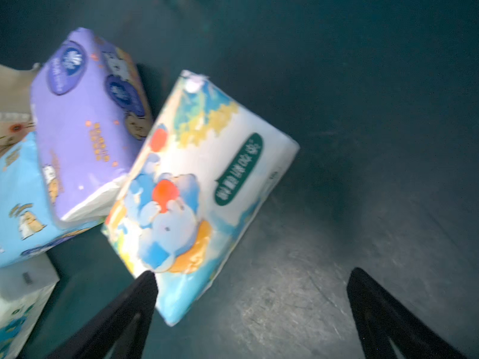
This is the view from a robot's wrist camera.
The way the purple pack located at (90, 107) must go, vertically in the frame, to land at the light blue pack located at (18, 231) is down.
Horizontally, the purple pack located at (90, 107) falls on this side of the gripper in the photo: left
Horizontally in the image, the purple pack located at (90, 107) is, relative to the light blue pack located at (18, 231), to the right.
